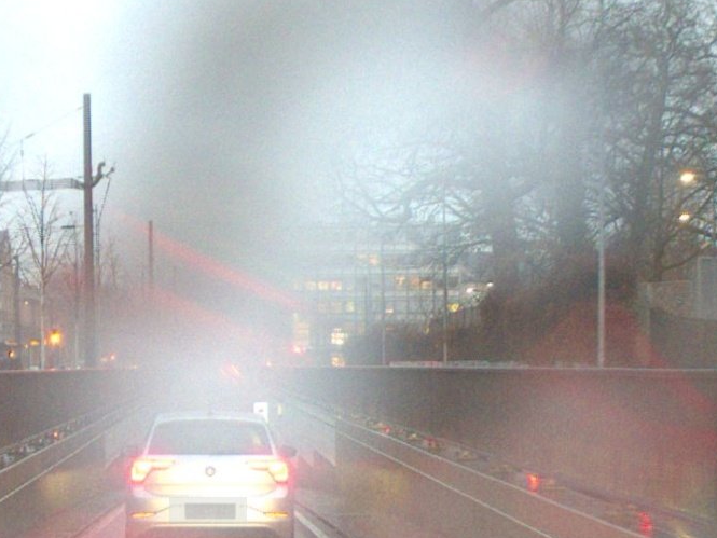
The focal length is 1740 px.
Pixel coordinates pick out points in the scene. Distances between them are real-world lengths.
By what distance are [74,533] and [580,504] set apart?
5419 mm

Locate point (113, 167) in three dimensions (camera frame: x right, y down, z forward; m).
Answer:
(-8.01, -3.16, 56.90)

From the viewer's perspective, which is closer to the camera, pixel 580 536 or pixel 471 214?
pixel 580 536

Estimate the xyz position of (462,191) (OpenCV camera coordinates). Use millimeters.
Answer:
(4056, -2893, 69357)

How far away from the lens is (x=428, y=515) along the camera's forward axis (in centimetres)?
2181

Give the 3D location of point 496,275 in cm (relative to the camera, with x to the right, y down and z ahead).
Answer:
(474, 24, 6030)

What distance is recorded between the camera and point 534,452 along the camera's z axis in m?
15.9

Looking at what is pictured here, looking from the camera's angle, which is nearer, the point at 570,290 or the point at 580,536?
the point at 580,536

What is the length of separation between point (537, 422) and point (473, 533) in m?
2.72

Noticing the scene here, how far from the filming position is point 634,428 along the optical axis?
40.7 ft

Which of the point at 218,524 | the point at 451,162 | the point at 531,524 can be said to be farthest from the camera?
the point at 451,162

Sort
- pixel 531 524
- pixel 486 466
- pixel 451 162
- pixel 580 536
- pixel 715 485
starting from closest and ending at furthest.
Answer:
pixel 715 485, pixel 580 536, pixel 531 524, pixel 486 466, pixel 451 162

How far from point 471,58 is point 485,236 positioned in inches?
266

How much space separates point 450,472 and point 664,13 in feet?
144

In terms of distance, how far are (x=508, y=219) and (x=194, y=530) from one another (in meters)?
53.5

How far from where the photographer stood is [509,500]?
51.8 feet

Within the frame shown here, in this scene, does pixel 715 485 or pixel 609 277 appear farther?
pixel 609 277

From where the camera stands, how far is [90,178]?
56.7 m

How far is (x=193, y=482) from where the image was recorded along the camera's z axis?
1633cm

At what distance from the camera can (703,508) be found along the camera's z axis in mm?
10708

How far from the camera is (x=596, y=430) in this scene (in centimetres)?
1305

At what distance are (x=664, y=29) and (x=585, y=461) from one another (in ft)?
162

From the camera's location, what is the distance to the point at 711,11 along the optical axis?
2396 inches
